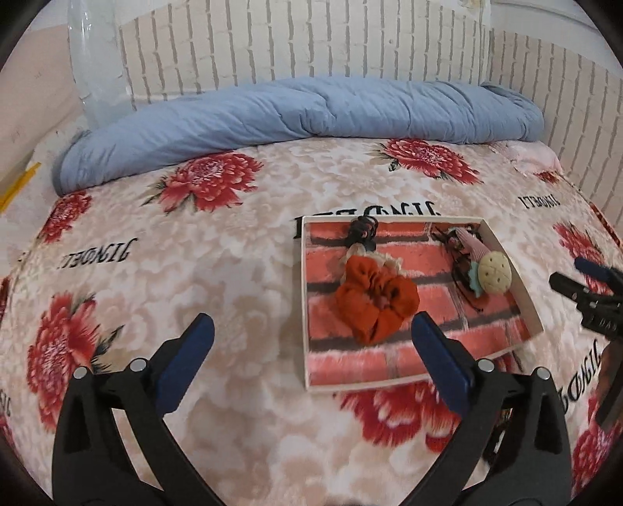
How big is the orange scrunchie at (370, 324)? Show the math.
Real span ~ 8.2 cm
Opposite edges: (354, 336), (390, 271)
Apparent span = sqrt((390 - 354)**2 + (336 - 271)**2) = 74 px
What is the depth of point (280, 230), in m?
0.38
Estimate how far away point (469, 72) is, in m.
0.83
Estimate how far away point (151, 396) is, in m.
0.06
